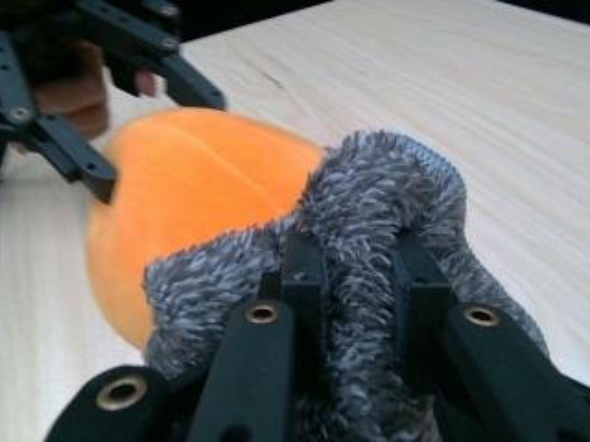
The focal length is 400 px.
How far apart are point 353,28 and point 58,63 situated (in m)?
0.39

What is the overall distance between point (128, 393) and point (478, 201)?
0.25 metres

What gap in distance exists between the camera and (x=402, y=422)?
76mm

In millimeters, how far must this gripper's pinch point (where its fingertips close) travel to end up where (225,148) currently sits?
55

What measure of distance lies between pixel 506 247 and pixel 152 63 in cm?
21.3

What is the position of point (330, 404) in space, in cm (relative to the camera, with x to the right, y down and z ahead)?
(0.7, 3.5, 7.6)

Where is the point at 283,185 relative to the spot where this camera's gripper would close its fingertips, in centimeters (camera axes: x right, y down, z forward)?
(-1.6, -1.8, 2.0)

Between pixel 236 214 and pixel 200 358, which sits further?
pixel 236 214

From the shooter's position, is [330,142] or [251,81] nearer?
[330,142]

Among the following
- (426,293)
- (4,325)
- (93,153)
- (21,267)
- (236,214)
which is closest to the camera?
(426,293)

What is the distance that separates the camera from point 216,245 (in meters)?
0.09

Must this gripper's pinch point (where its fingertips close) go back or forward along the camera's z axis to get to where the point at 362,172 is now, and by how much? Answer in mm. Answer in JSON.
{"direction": "back", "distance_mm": 21}

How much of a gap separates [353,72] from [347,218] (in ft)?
1.18

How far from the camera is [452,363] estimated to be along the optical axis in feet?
0.21

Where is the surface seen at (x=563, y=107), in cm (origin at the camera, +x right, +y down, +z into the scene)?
(22.3, -9.4, 32.4)

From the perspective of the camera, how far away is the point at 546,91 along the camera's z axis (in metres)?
0.35

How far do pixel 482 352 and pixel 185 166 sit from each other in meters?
0.10

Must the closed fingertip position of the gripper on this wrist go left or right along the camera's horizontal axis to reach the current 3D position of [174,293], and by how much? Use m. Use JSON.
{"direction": "left", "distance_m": 0.039}

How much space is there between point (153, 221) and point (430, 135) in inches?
9.60

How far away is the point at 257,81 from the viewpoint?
420mm

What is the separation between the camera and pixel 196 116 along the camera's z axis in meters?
0.15

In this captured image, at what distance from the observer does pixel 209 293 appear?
8.8 cm

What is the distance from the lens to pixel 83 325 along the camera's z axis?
22.3 cm

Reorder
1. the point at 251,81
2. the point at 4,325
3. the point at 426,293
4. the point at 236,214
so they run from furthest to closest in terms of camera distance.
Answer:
the point at 251,81 > the point at 4,325 > the point at 236,214 > the point at 426,293

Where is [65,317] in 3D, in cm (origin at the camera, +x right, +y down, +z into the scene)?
(-12.9, 5.4, 22.8)

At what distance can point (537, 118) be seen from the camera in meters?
0.32

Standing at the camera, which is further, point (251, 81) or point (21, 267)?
point (251, 81)
